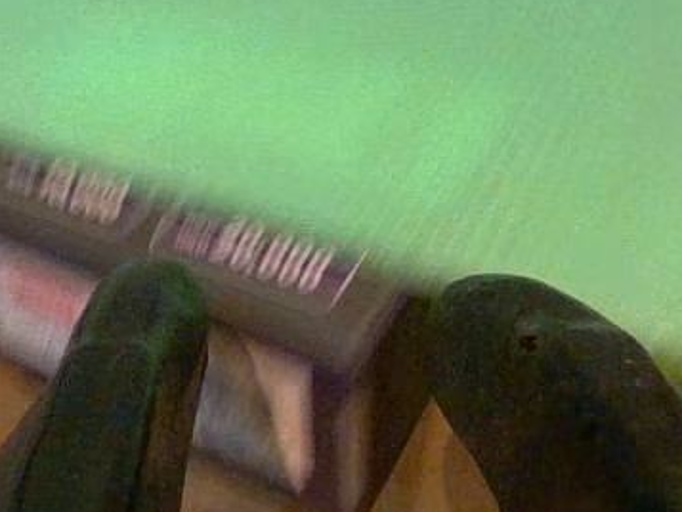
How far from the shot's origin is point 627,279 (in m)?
0.12

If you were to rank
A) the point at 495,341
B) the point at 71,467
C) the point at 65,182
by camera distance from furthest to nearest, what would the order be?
1. the point at 65,182
2. the point at 495,341
3. the point at 71,467

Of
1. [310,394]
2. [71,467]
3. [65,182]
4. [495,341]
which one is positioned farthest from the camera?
[65,182]

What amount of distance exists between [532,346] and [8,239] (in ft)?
0.34

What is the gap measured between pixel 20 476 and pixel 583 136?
0.12 meters

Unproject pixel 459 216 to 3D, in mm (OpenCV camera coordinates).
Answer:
(19, -6, 132)

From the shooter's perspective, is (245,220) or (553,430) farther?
(245,220)

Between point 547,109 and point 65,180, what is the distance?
0.09m

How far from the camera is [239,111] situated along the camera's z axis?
0.16m

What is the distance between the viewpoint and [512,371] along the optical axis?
0.265 ft

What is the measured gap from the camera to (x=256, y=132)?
0.496ft

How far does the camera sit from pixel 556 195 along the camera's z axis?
13.5 centimetres

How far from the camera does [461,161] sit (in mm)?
142

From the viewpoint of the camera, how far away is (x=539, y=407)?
76 mm

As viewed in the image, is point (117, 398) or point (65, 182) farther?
point (65, 182)

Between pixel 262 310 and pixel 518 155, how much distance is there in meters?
0.06

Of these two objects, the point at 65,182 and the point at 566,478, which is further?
the point at 65,182

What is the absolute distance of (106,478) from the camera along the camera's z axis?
0.194 ft

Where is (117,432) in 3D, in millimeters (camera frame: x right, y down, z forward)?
(-19, 15, 63)

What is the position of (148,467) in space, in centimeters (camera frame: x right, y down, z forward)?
(-1.6, 1.8, 6.3)

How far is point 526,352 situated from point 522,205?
0.06 m

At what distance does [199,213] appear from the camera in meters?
0.14

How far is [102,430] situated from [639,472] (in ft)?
0.14
